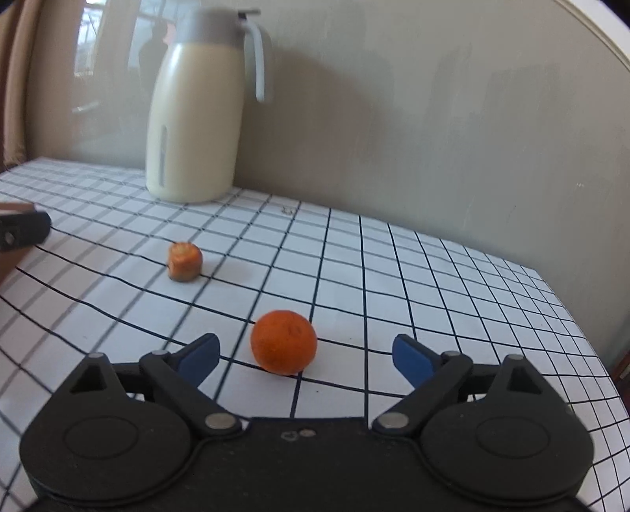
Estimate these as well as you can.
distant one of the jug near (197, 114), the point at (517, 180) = The point at (517, 180)
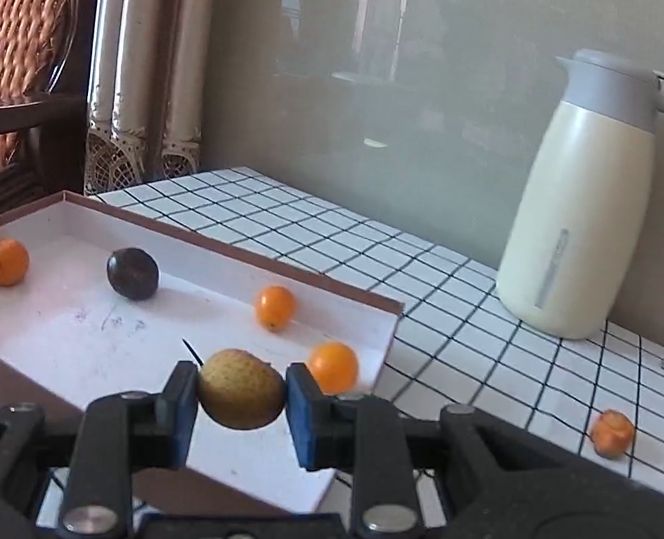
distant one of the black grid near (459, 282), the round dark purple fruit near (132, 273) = The black grid
